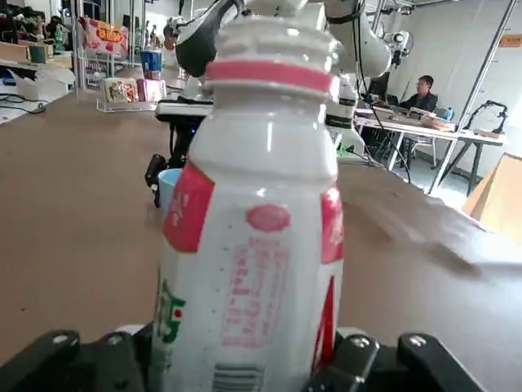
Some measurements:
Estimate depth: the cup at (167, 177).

approximately 50.3 cm

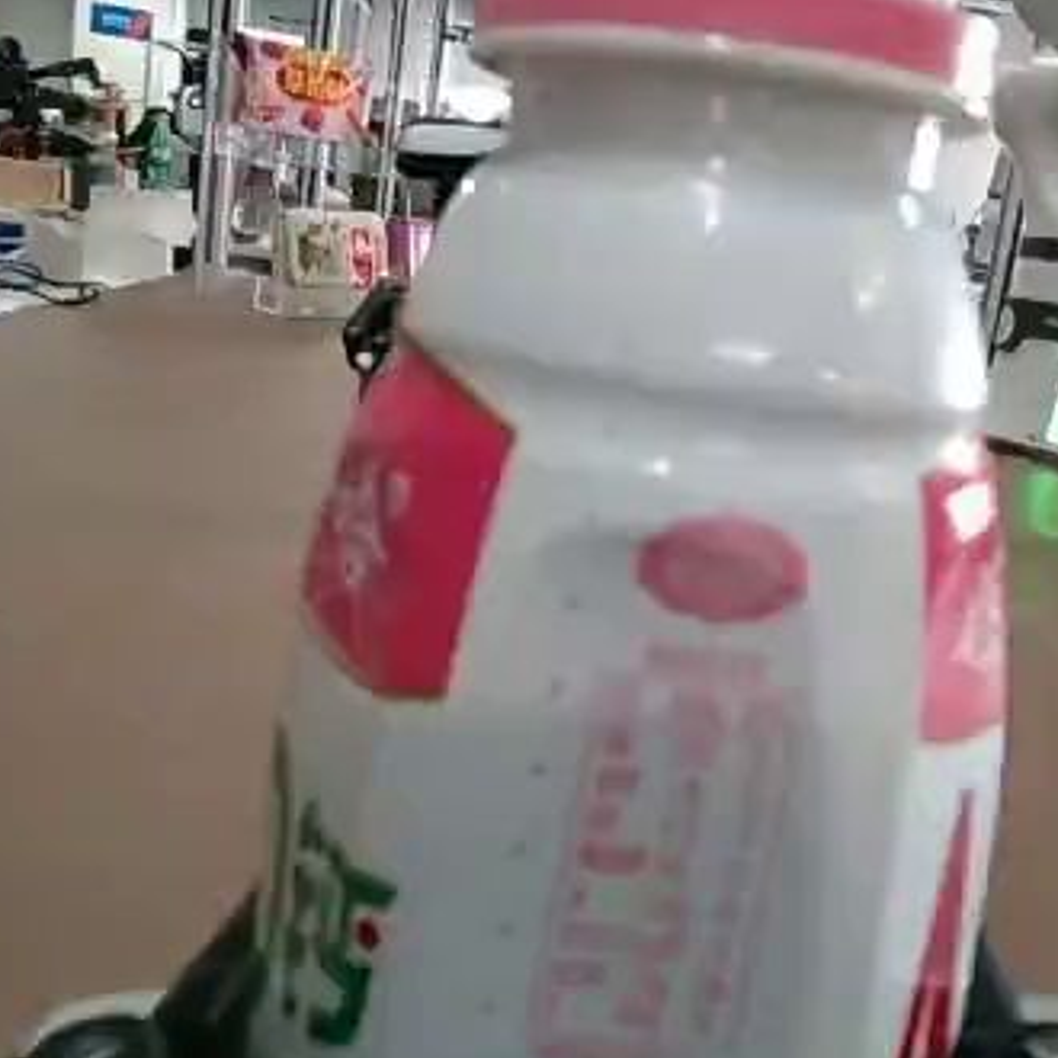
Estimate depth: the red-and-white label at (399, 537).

approximately 8.8 cm

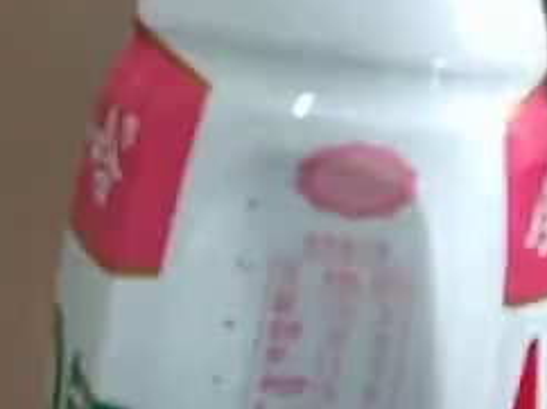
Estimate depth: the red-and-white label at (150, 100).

approximately 8.7 cm

